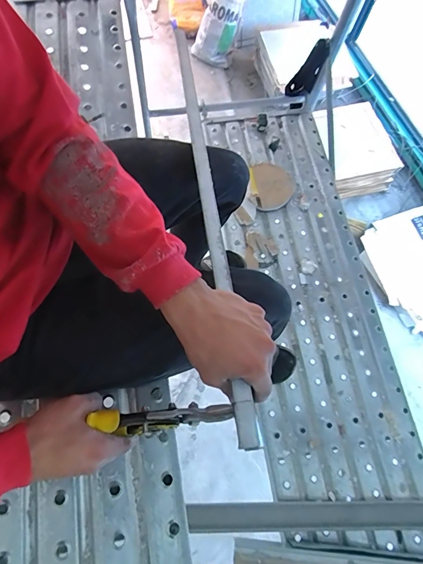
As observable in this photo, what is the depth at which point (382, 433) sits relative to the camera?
0.942m

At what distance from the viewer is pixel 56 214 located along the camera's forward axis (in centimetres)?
37.0

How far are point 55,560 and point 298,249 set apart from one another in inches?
35.11

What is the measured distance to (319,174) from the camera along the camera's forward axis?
1.172 meters

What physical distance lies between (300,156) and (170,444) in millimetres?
1000

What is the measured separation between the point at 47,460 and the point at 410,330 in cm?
258.0

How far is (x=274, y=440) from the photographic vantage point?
3.013 feet

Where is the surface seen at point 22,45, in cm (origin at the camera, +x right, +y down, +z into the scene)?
(-16.3, -20.5, 29.4)

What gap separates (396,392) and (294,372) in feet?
0.878

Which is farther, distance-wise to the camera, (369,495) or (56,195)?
(369,495)

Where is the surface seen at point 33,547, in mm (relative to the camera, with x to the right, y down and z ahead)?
(-217, 322, 456)

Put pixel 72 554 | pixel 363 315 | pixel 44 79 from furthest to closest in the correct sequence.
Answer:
pixel 363 315 → pixel 72 554 → pixel 44 79

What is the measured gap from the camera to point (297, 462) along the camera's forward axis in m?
0.909

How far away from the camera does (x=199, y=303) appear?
34.4cm

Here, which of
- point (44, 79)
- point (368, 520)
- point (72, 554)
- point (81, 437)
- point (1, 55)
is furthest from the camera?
point (368, 520)

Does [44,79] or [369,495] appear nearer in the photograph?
[44,79]

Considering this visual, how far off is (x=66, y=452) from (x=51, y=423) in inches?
1.28

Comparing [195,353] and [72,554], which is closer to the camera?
[195,353]

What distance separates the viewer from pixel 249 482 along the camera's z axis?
7.186 ft

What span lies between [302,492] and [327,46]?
1274 millimetres

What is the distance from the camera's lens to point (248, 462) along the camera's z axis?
223.5cm

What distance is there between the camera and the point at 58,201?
0.345m

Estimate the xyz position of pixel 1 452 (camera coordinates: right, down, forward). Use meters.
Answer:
(-0.192, 0.154, 0.334)
